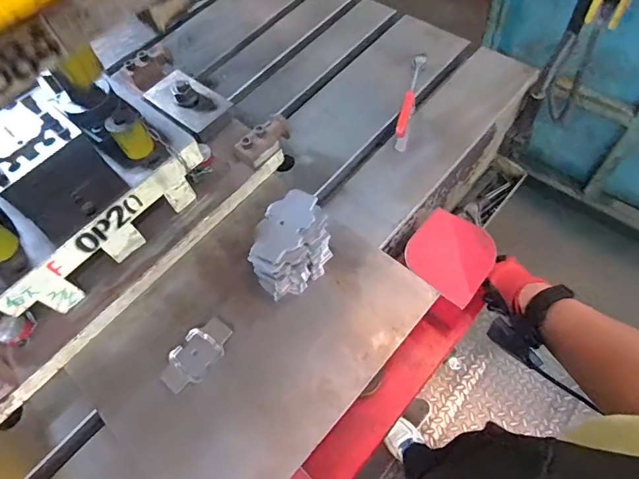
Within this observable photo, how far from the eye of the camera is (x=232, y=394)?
57.2 centimetres

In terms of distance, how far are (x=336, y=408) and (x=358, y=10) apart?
79.1 cm

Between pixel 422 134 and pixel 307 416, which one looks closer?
pixel 307 416

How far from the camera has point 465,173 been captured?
0.81 m

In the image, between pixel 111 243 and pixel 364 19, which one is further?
pixel 364 19

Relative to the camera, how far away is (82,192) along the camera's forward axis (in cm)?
59.2

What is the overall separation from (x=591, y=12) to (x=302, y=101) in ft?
1.93

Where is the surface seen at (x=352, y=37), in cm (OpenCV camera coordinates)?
(6.6, -40.9, 88.3)

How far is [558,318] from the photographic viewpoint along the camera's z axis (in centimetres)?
53.3

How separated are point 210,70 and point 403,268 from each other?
23.09 inches

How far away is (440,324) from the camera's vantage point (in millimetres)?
689

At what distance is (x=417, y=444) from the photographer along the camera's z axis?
52.41 inches

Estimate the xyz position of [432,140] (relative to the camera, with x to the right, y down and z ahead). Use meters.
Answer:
(0.194, -0.169, 0.747)

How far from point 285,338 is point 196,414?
0.485ft

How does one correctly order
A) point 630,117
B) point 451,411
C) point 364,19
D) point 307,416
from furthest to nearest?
point 630,117 > point 451,411 > point 364,19 > point 307,416

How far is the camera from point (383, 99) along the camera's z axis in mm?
767

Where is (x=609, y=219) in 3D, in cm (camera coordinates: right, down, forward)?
(144.9, -10.1, 218.3)

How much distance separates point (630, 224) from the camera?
7.213ft

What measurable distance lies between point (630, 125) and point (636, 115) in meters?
0.05

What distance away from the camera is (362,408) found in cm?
61.4

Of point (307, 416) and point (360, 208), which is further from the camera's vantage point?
point (360, 208)

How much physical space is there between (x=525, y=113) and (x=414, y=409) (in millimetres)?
994

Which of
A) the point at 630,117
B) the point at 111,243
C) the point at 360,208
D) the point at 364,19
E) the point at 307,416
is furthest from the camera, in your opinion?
the point at 630,117
